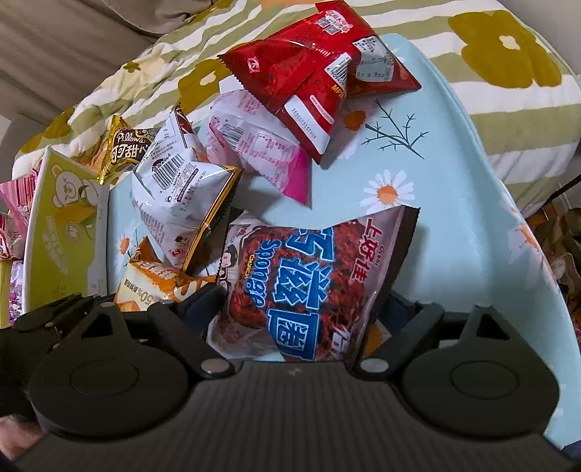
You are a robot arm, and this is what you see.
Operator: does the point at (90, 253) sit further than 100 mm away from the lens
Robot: yes
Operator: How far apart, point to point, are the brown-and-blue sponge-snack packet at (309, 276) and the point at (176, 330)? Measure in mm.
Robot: 59 mm
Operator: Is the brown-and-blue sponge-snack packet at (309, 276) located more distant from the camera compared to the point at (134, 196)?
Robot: no
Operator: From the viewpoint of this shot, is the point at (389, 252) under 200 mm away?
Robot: yes
